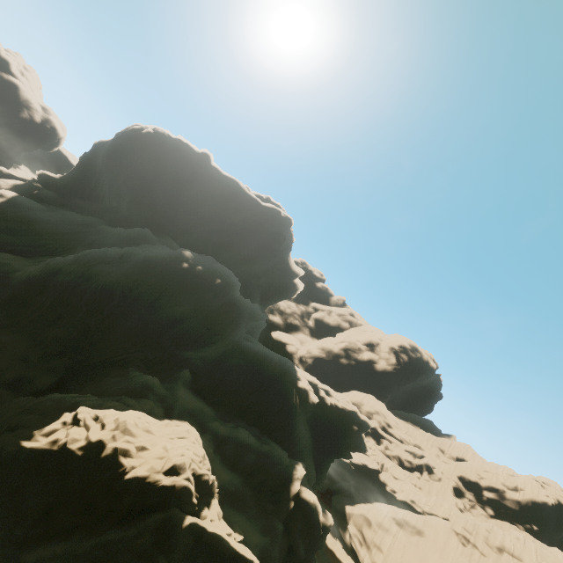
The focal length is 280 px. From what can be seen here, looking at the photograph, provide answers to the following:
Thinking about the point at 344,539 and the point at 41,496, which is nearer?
the point at 41,496

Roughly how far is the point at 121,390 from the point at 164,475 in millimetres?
10542

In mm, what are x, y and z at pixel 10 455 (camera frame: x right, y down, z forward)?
(-14271, 9166, 14852)

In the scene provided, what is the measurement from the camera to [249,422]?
3475 cm

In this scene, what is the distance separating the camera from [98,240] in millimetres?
39188

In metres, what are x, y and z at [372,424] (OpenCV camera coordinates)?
(14.51, 22.79, 44.88)

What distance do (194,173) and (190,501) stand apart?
47.9 meters

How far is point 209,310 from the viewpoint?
34625mm

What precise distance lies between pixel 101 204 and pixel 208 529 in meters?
50.5

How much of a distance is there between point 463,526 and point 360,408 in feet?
101

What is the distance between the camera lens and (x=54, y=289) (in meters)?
28.5

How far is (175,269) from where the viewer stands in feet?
102

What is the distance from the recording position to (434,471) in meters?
53.9

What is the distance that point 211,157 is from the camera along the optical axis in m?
50.6

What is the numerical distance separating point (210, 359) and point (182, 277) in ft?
40.6

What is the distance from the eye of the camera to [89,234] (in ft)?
134

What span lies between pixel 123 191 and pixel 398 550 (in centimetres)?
6880

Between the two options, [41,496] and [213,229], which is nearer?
[41,496]

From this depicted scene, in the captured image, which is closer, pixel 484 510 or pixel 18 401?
pixel 18 401

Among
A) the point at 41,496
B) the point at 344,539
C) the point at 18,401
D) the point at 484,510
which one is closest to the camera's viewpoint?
the point at 41,496

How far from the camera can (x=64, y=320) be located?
2758 centimetres

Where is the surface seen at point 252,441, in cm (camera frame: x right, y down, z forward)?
(-299, 1671, 2945)

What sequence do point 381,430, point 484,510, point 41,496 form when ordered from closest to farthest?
point 41,496 < point 484,510 < point 381,430
